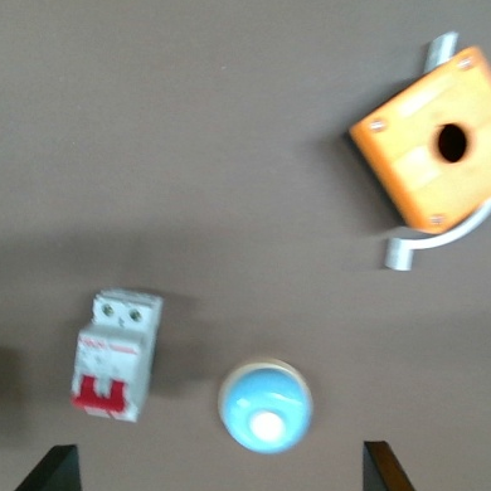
Q: fingertips—the blue cap at (266,408) distance? Tell me briefly.
A: The fingertips are 16.1cm from the blue cap at (266,408).
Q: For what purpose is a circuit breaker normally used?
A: Protecting electrical circuits from overcurrent
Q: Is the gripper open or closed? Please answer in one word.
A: Open
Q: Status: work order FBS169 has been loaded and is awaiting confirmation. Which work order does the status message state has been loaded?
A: The loaded work order is FBS169.
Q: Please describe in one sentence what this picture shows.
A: A plain grey-brown surface holds a white circuit breaker with a red switch, a round glossy blue object, and an orange-yellow block with a dark hole and a curved silver-coloured piece, with two dark gripper tips visible at the bottom edge.
